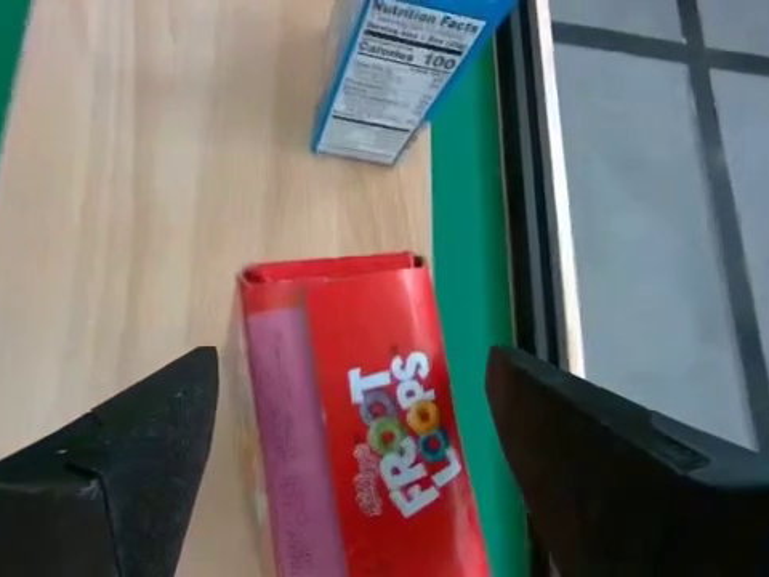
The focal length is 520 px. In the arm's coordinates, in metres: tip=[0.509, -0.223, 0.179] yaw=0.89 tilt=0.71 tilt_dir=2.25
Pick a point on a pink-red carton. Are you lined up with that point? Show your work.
Pink-red carton: pixel (343, 403)
Spot straight below the gripper: (366, 374)
Offset right in the picture ≈ -0.006 m
Offset up in the picture ≈ -0.006 m
Picture right, in the arm's axes = (cos(yaw), sin(yaw)) = (cos(0.89), sin(0.89)) = (0.629, 0.777)
Picture up, in the arm's axes = (-sin(yaw), cos(yaw)) = (-0.777, 0.629)
Move = offset right × picture right + offset up × picture up = -0.006 × (0.629, 0.777) + (-0.006) × (-0.777, 0.629) = (0.001, -0.008) m
Goal = tip + move = (0.509, -0.223) + (0.001, -0.008) = (0.510, -0.231) m
Distance to move = √(0.001² + (-0.008)²) = 0.008 m
Lined up (within 0.02 m)? 0.008 < 0.02, so yes
